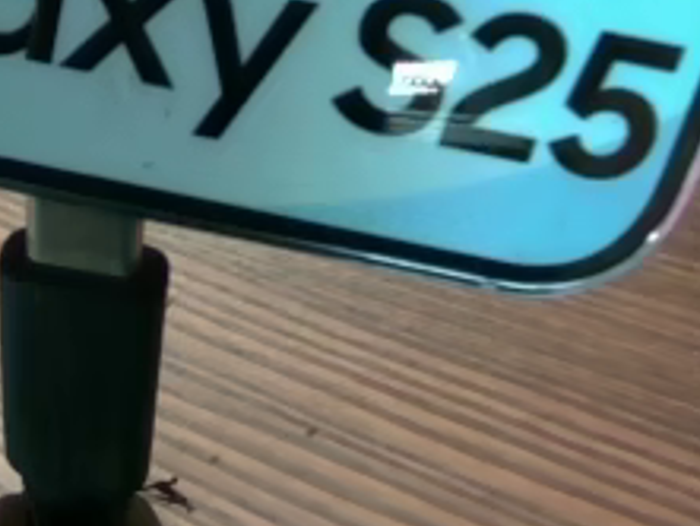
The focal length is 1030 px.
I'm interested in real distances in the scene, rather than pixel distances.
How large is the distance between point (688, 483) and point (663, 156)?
249 millimetres

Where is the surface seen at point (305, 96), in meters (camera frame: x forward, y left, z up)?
(0.064, 0.003, 0.010)

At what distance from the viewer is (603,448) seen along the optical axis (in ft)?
1.009

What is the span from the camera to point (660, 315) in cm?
30.4

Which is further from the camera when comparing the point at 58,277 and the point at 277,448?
the point at 277,448

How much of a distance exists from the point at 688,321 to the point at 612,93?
24.7 centimetres

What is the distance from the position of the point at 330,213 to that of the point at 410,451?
0.262 metres

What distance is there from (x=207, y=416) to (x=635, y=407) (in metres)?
0.126

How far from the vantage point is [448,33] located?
2.52 inches

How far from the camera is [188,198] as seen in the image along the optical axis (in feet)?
0.216

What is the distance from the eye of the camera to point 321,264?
1.096ft

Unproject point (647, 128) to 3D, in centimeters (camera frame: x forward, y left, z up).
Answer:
(6.8, -1.7, 0.8)

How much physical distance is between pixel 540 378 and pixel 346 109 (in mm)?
257

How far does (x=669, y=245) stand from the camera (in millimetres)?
304

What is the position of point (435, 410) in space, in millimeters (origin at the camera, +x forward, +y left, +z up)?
(321, -22, -42)

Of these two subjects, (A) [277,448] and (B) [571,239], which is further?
(A) [277,448]

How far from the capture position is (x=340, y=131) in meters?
0.065

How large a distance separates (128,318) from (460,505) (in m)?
0.252

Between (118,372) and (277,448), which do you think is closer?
(118,372)

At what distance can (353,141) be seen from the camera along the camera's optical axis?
0.066 metres

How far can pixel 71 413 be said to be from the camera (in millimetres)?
82
